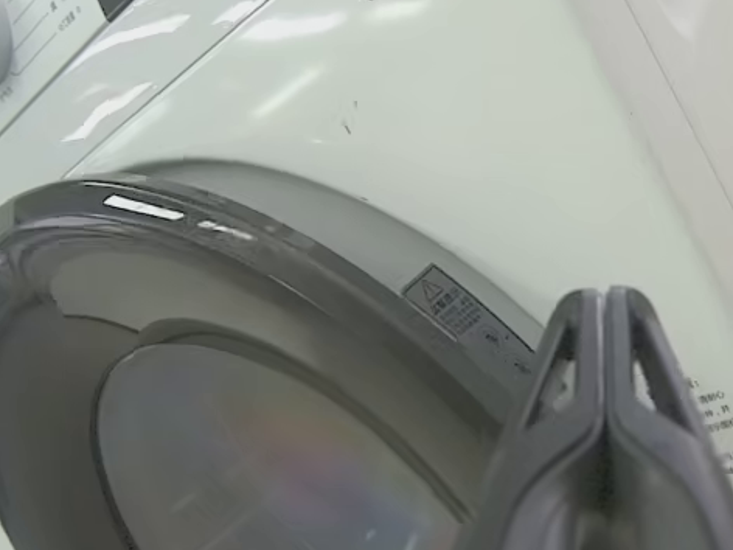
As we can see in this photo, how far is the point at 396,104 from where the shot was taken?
290mm

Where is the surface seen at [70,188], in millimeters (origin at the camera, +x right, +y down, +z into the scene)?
(-121, -37, 365)

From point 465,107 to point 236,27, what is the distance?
10.0cm

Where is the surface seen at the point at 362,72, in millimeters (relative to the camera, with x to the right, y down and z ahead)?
(-2, -75, 292)

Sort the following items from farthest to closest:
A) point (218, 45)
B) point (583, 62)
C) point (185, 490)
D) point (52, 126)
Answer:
point (185, 490) → point (52, 126) → point (218, 45) → point (583, 62)

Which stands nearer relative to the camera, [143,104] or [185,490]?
[143,104]

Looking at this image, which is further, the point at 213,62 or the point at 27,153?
the point at 27,153

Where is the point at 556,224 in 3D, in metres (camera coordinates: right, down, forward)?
(0.067, -0.018, 0.272)

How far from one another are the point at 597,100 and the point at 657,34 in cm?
6.0

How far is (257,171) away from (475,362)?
0.13 m

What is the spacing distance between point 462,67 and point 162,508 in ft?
1.21

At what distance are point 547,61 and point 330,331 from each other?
12.9cm

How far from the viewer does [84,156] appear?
0.40 meters

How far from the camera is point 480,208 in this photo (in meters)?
0.29

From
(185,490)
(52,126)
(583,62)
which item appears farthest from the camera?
(185,490)

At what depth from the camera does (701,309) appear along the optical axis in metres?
0.25

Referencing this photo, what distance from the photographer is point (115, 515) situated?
53.0 centimetres

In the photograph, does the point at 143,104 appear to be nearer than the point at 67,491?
Yes

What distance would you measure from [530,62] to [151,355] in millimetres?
270

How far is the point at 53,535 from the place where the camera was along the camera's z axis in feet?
1.75

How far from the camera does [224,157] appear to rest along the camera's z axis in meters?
0.35

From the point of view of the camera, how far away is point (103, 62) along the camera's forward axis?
0.37 meters

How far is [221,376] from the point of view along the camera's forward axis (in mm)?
438
